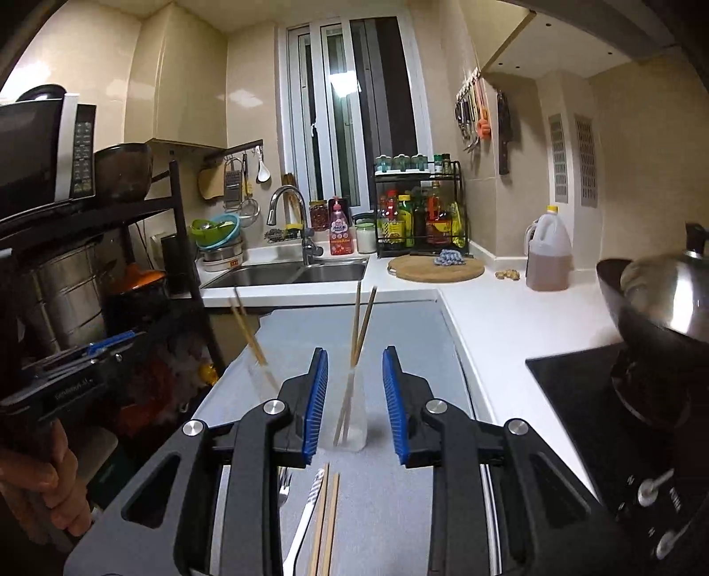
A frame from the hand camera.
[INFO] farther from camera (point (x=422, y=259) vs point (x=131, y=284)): point (x=422, y=259)
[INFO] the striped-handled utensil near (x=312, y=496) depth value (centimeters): 26.4
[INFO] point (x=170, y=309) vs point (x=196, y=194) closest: point (x=170, y=309)
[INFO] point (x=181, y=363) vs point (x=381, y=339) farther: point (x=181, y=363)
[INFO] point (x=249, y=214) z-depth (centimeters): 132.4
